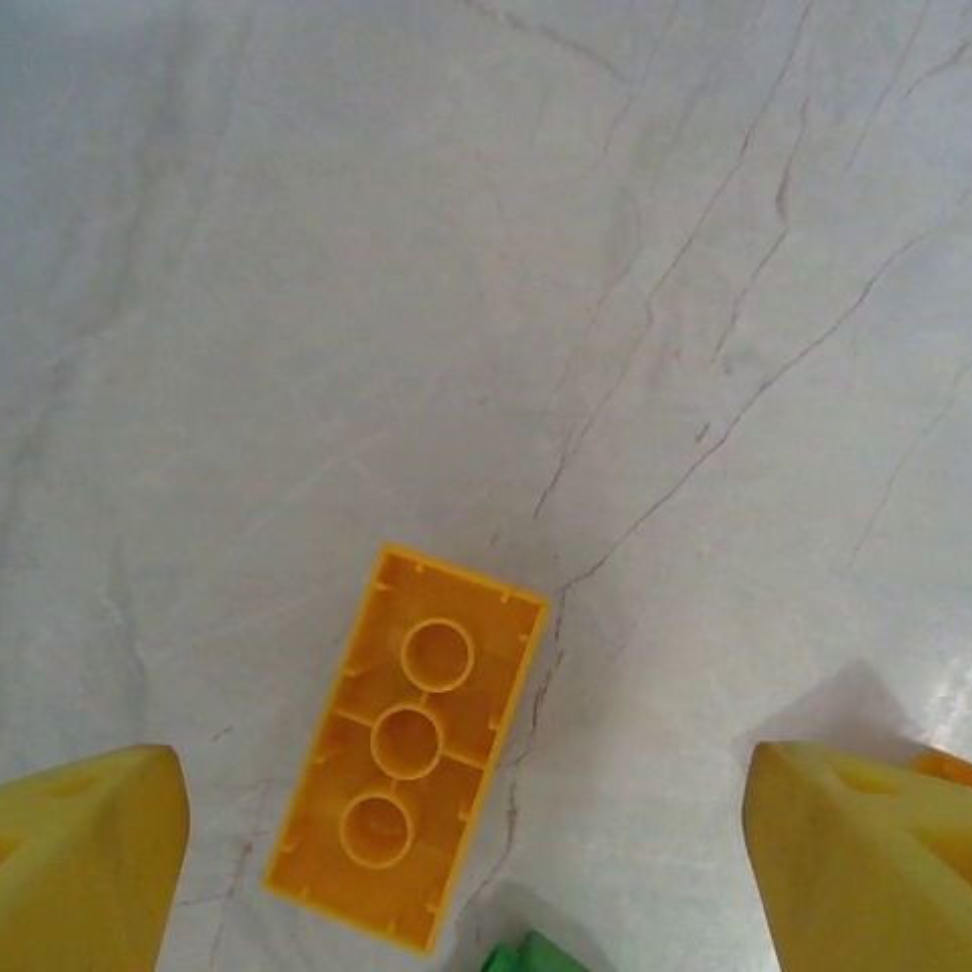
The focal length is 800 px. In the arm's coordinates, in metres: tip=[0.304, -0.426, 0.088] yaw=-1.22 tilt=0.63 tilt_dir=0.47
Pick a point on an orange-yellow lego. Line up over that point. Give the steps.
Orange-yellow lego: pixel (410, 744)
Going straight down, the gripper lands at: (484, 736)
Gap right in the picture ≈ -0.013 m
Gap up in the picture ≈ -0.002 m
Picture right, in the arm's axes = (cos(yaw), sin(yaw)) = (cos(-1.22), sin(-1.22)) = (0.344, -0.939)
Picture up, in the arm's axes = (-sin(yaw), cos(yaw)) = (0.939, 0.344)
Move = gap right × picture right + gap up × picture up = -0.013 × (0.344, -0.939) + (-0.002) × (0.939, 0.344) = (-0.006, 0.012) m
New position = tip + move = (0.304, -0.426) + (-0.006, 0.012) = (0.298, -0.414) m
Length of the move = √((-0.006)² + 0.012²) = 0.013 m
Lined up before moving (within 0.02 m)? 0.013 < 0.02, so yes
